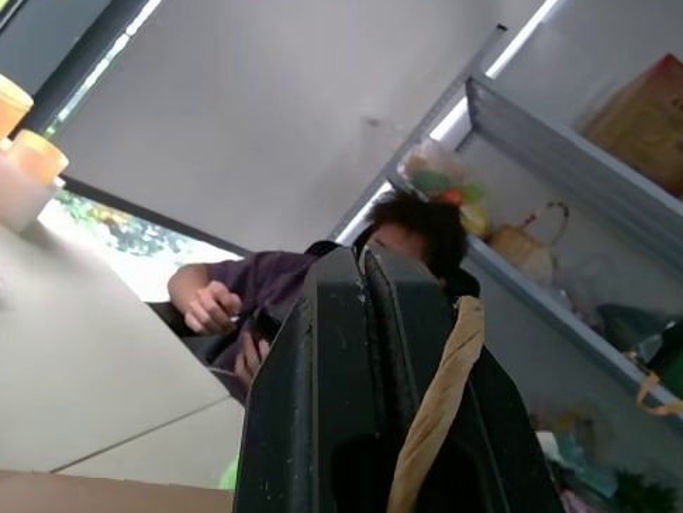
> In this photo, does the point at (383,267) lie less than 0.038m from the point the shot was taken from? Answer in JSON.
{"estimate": false}
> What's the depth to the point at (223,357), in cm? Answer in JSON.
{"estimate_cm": 99.0}
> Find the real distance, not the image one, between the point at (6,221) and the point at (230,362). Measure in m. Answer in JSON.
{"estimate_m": 0.489}
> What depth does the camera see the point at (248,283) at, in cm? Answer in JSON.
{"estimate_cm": 119.3}
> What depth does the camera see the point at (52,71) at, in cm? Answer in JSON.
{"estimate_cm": 91.6}
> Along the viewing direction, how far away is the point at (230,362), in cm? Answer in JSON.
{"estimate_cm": 98.2}
